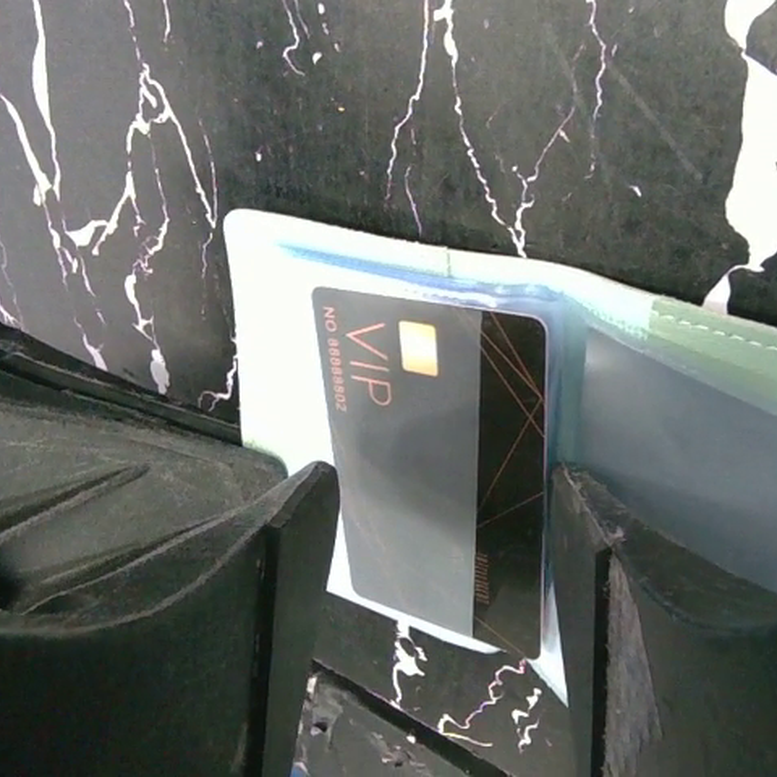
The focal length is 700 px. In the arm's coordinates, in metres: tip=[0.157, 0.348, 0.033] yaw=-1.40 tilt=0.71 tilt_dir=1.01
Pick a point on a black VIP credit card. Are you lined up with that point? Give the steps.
Black VIP credit card: at (433, 368)
Where the gripper would land if it went straight down: (450, 469)
Offset right in the picture ~ -0.003 m
Offset up in the picture ~ 0.023 m
Picture right, in the arm's axes = (cos(yaw), sin(yaw)) = (cos(-1.40), sin(-1.40)) = (0.170, -0.985)
Picture up, in the arm's axes = (-sin(yaw), cos(yaw)) = (0.985, 0.170)
Move = offset right * picture right + offset up * picture up = -0.003 * (0.170, -0.985) + 0.023 * (0.985, 0.170) = (0.022, 0.007) m
Target = tip + move = (0.157, 0.348) + (0.022, 0.007) = (0.179, 0.355) m
Distance to move = sqrt(0.022**2 + 0.007**2) = 0.023 m
Lined up (within 0.02 m)? 0.023 >= 0.02, so no
